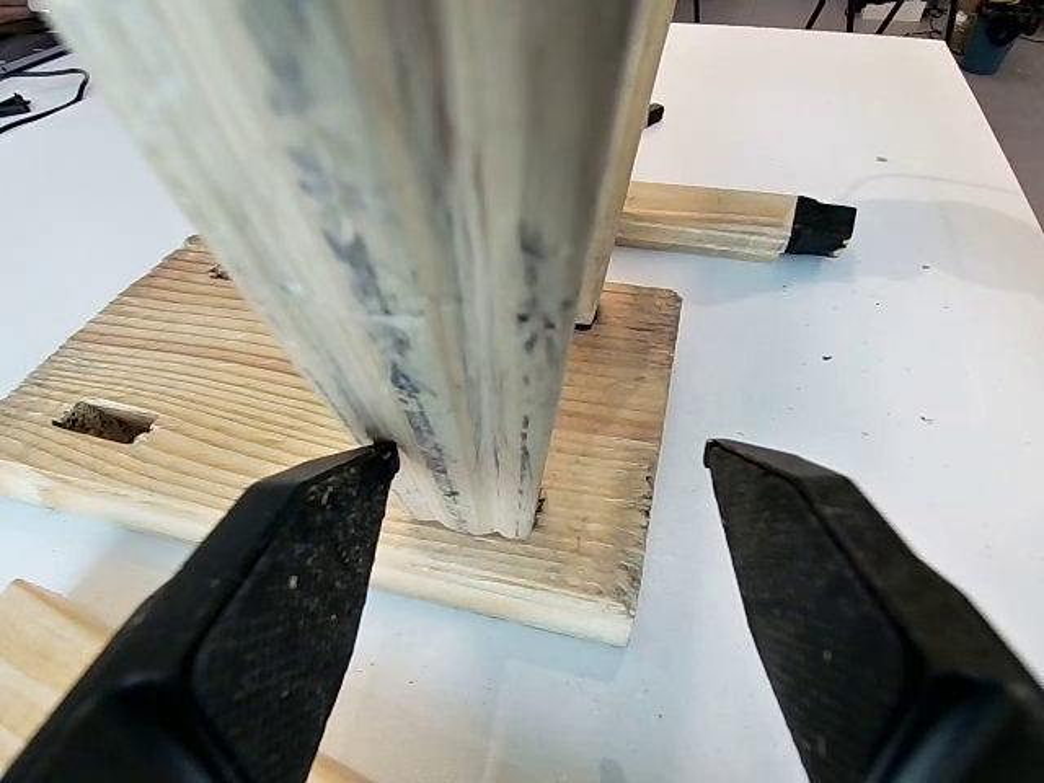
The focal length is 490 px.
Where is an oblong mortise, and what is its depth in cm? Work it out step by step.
Position in the image: (115, 423)
Edges: (69, 411), (148, 430)
Size in the image = √((148 − 69)² + (430 − 411)²) = 81 px
Physical size ≈ 2.9 cm
Depth = focal length × physical size / size in the image = 490 × 2.9 / 81 = 17.5 cm
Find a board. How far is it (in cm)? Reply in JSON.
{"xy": [180, 359], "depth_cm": 17.7}
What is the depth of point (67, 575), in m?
0.15
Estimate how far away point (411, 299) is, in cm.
6.5
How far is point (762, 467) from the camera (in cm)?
7.8
